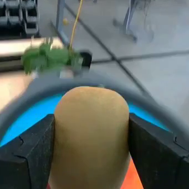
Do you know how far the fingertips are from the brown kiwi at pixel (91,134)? About 2.0 cm straight-line.
